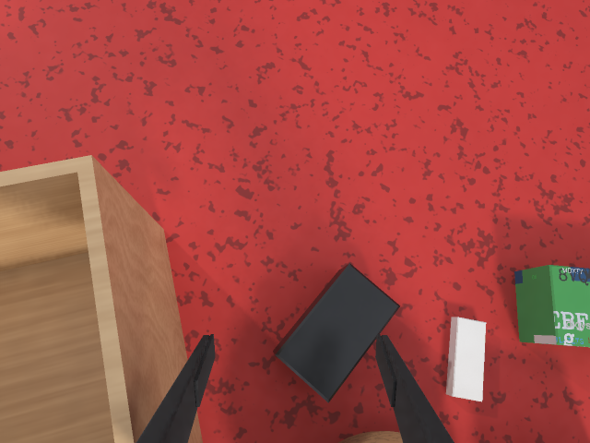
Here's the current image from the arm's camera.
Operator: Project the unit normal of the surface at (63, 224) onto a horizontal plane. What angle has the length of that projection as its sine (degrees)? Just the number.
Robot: 90
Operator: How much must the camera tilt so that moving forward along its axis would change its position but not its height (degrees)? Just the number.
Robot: 74
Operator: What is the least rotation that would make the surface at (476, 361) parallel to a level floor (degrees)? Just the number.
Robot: 0
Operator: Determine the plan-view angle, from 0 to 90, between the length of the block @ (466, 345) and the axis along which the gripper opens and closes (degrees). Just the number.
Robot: 80
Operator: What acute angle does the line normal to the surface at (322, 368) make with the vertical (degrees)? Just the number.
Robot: 0
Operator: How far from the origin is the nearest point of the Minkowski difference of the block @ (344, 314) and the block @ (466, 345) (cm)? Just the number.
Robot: 4.2
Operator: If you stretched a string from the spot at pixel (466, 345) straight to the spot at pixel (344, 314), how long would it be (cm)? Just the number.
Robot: 8.1
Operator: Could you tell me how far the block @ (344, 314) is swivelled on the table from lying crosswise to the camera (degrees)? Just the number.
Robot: 50
